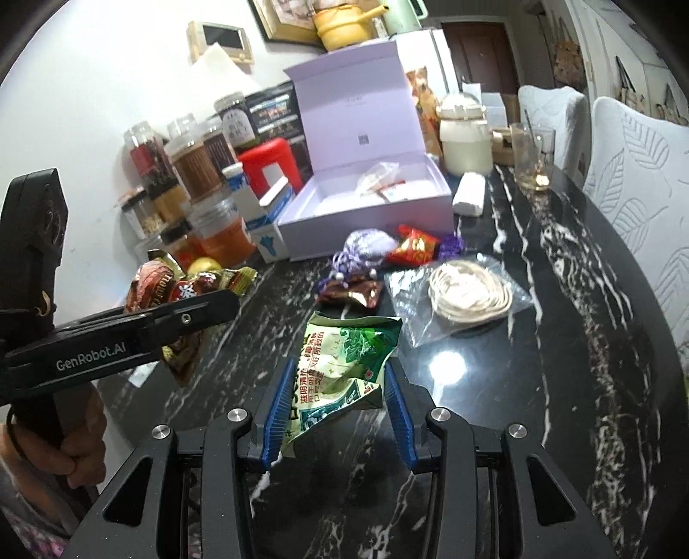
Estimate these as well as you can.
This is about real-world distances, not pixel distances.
Q: Distance from the spot at [286, 403] to the spot at [420, 490]?
A: 10.7 cm
Q: Which has more distance from the camera: the spot at [420, 490] or the spot at [154, 256]?
A: the spot at [154, 256]
Q: Can you tell if the spot at [286, 403] is closer to the camera than the spot at [167, 281]?
A: yes
